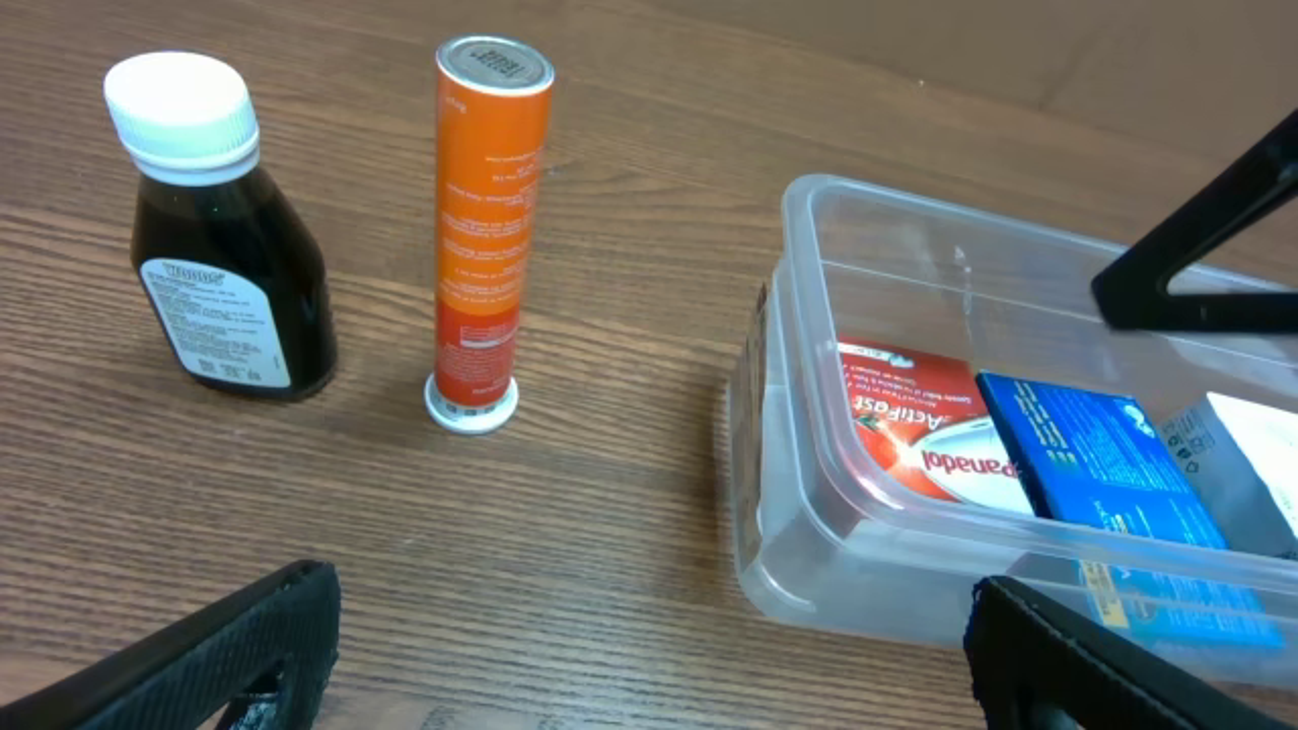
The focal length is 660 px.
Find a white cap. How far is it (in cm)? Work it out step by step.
Location: (177, 98)
Edge pixels: (166, 50), (200, 184)
Span in pixels = √((200 - 166)² + (184 - 50)²) = 138 px
Actual span ≈ 3.5 cm
Depth = focal length · actual span / span in pixels = 660 · 3.5 / 138 = 16.7 cm
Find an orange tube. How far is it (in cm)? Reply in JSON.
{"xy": [493, 74], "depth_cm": 15.0}
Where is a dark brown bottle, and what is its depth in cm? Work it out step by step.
Location: (228, 262)
Edge pixels: (136, 58), (289, 398)
Span in pixels = √((289 - 136)² + (398 - 58)²) = 373 px
Actual span ≈ 11.0 cm
Depth = focal length · actual span / span in pixels = 660 · 11.0 / 373 = 19.5 cm
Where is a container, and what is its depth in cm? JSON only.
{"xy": [913, 272], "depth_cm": 24.9}
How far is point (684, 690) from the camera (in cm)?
20.4
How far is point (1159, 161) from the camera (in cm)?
58.4
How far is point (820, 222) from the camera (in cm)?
22.6
